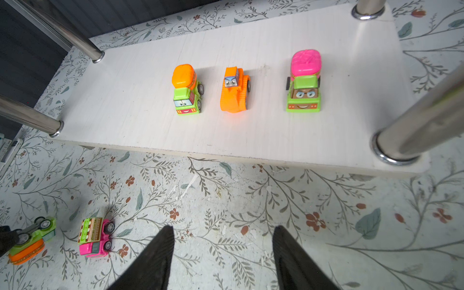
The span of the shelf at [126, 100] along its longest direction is 20 in.
